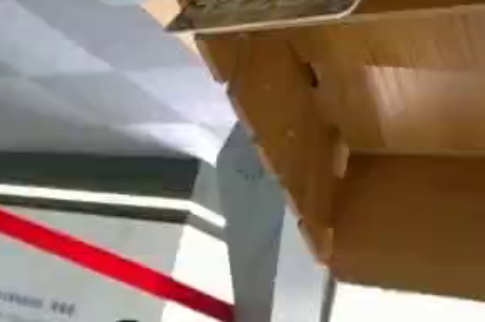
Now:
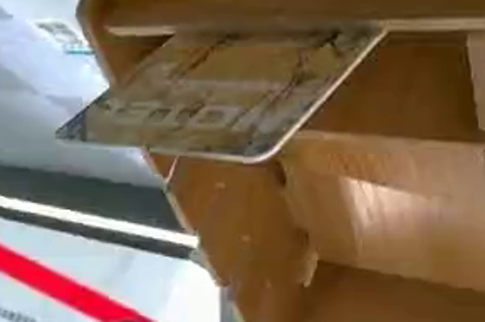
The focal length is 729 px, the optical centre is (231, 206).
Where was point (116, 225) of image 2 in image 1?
[116, 199]
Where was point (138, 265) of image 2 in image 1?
[139, 234]
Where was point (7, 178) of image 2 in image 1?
out of view
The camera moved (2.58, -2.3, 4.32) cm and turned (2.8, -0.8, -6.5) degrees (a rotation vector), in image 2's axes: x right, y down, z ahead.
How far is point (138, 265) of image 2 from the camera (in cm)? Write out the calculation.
In image 1: (139, 234)
Lens distortion: small
Corrected for the turn = (139, 234) rotated by (-2.8, 0.8, 6.5) degrees = (144, 260)
Disparity in x = 144 - 138 = 6 px, too small to triangulate
Depth by eye ≈ 362.0 cm
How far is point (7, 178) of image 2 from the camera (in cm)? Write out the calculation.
In image 1: out of view, so can't triangulate
Depth by eye ≈ 424.0 cm
